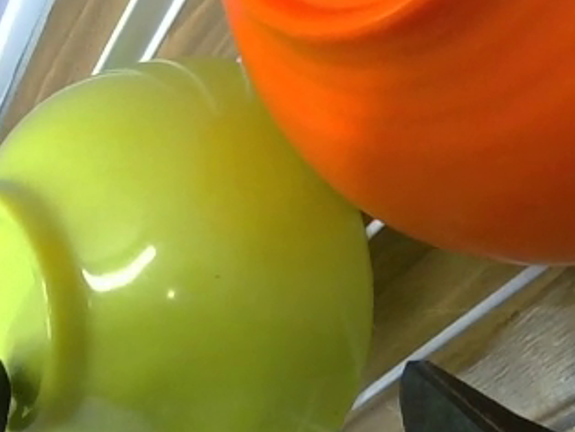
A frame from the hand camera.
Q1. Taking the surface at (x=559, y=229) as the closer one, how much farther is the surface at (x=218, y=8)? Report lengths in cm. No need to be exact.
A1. 14 cm.

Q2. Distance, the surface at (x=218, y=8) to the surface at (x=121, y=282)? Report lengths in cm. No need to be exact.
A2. About 13 cm, straight-line.

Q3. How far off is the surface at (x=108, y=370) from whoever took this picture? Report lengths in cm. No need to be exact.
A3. It's 13 cm away.

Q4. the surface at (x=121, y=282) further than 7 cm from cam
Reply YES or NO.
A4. YES.

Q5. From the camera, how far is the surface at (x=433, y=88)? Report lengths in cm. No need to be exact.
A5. Approximately 9 cm.

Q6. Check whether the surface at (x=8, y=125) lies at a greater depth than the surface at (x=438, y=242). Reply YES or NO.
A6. YES.

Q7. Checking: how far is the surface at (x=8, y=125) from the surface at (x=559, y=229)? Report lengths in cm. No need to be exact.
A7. The distance is about 30 cm.

